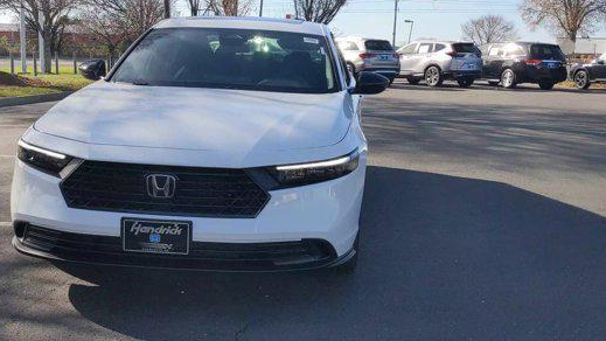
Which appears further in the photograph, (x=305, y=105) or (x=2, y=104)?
(x=2, y=104)

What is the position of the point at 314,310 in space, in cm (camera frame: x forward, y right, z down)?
(367, 6, 75)

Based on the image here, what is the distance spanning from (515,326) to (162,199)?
192cm

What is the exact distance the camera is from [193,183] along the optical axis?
327cm

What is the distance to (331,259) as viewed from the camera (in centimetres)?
346

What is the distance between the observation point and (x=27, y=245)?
3.41 m

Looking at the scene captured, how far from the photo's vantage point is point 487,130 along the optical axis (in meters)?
12.0

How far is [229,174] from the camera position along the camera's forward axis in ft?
10.7

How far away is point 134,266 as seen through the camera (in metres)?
3.27

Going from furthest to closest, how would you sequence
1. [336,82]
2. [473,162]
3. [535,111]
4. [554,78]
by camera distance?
[554,78] → [535,111] → [473,162] → [336,82]

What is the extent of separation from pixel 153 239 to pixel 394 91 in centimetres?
1952

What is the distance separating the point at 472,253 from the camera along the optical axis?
4772 millimetres

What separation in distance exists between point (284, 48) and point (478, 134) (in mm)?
6895

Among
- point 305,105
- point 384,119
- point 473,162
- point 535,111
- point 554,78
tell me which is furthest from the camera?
point 554,78

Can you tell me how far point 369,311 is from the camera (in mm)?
3678

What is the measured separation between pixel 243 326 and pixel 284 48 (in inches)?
95.5

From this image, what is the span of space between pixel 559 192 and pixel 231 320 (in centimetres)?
456

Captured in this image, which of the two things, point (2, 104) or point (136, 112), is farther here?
point (2, 104)

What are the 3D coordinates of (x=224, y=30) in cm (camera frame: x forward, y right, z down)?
(530, -61, -109)

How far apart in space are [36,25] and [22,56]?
28.7ft

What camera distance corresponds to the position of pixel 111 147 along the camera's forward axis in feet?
10.8

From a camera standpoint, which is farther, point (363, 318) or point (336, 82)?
point (336, 82)

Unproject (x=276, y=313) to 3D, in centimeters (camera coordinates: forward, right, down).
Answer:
(361, -14, 76)
